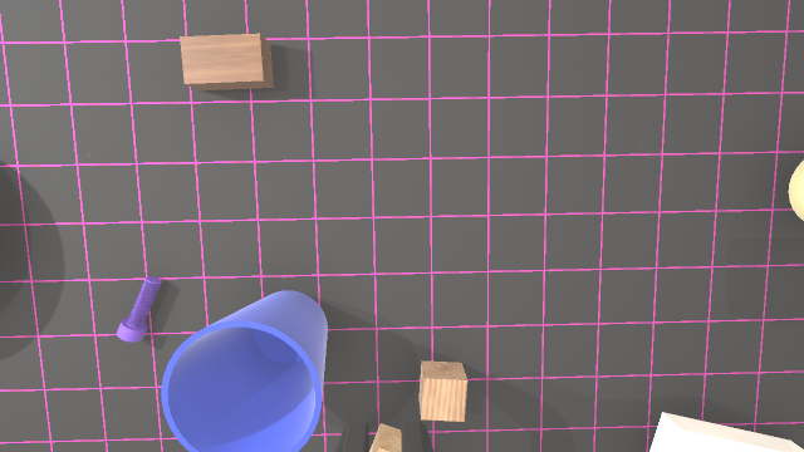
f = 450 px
How close are the fingertips to point column 449, row 210, distance-wise (mm)? Roughly is fine. Tell me briefly.
Answer:
My estimate: 159 millimeters.
Across and up/down, how far is the block near column 226, row 62 from where the TCP is pointing (mm)? Roughly is fine. Tell me briefly.
Answer:
93 millimeters to the left and 162 millimeters up.
Report the horizontal and vertical correction that brings the gripper in line with the bolt near column 140, row 312. Use mm. Roughly is fine. Tell me briefly.
Answer:
159 millimeters to the left and 10 millimeters up, roughly.
Give me the depth of the bolt near column 140, row 312. Use mm. Roughly is fine. Answer in a sentence.
Answer:
It's about 289 millimeters away.
Is the target, the cup near column 250, row 378, left or right of where the fingers are? Tell me briefly.
Answer:
Left!
How far into the scene is the cube near column 442, row 391, counting from the camera (mm)? Roughly is fine. Tell me briefly.
Answer:
Looks like 282 millimeters.
Should the jaws be shifted right to match up with the cube near column 442, row 391? (yes/no)
Answer:
Yes
Estimate depth: the cup near column 250, row 378. Use mm. Roughly is fine. Tell me briefly.
Answer:
About 276 millimeters from the camera.
